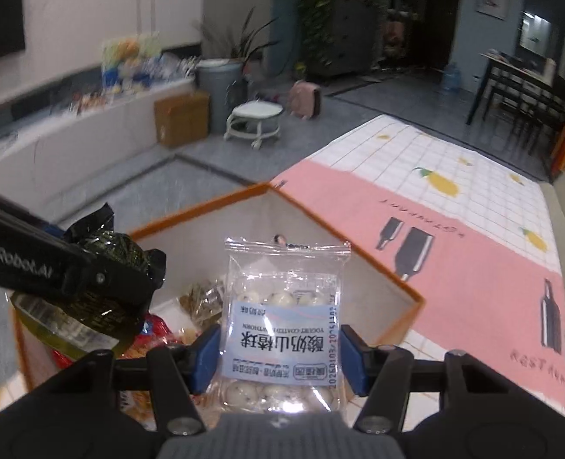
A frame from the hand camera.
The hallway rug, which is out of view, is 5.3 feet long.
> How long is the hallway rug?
5.3 feet
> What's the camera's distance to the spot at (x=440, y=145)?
2.8 ft
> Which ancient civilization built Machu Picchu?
The Inca
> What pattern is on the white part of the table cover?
It has a grid of thin lines with yellow fruit scattered over it.
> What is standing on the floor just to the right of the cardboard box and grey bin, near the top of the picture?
A small white stool
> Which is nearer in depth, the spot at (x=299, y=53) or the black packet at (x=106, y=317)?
the black packet at (x=106, y=317)
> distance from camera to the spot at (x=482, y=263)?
1.5 ft
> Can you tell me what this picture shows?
A gripper is holding a clear plastic packet with a printed label above an open box of other packets, on a table with a pink and white cover in a room with a grey tiled floor.
